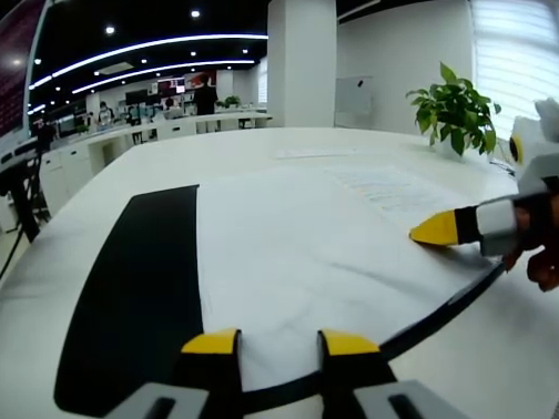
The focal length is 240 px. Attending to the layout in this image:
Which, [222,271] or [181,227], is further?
[181,227]

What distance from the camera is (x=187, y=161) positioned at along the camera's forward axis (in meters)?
0.490

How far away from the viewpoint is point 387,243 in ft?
0.619

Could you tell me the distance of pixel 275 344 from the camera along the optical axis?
0.363 ft

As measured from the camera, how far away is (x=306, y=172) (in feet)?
1.197

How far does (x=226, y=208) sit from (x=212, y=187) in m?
0.079

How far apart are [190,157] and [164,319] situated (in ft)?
1.526

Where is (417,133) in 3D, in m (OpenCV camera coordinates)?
(1.653, -0.945, 2.359)

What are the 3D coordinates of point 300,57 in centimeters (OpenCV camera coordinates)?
(24.5, -186.1, 239.7)

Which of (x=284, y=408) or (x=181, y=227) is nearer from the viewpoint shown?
(x=284, y=408)

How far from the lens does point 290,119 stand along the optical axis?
2700 mm

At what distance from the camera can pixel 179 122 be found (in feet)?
6.559

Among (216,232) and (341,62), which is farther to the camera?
(341,62)

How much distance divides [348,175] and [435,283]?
0.789 ft

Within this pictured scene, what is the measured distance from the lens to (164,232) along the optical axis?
220 mm

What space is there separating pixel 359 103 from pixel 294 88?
3.572 feet

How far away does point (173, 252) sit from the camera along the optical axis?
7.45 inches
